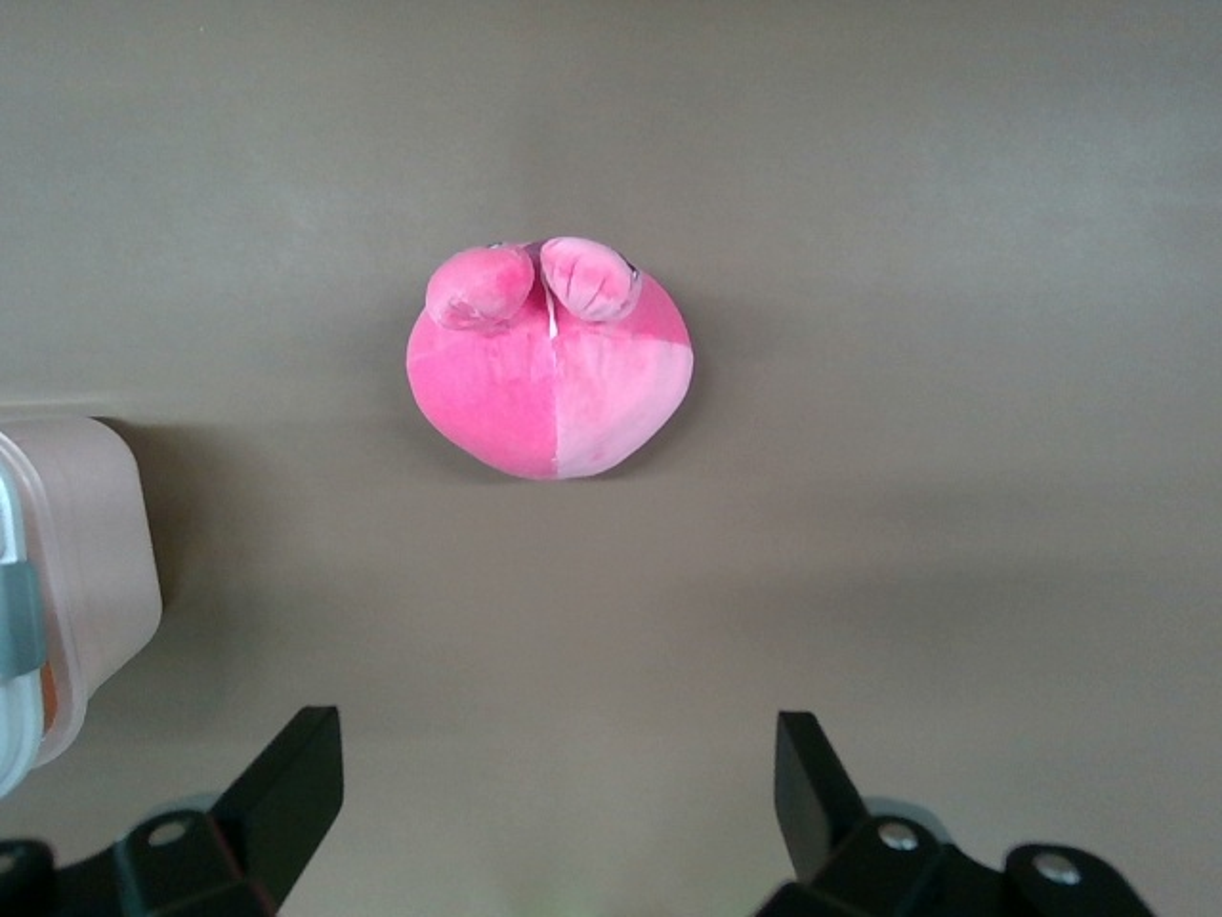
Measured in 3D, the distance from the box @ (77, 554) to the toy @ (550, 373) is 13 inches.
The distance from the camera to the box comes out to 18 inches.
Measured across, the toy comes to 7 inches.
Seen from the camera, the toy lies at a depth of 16 inches.
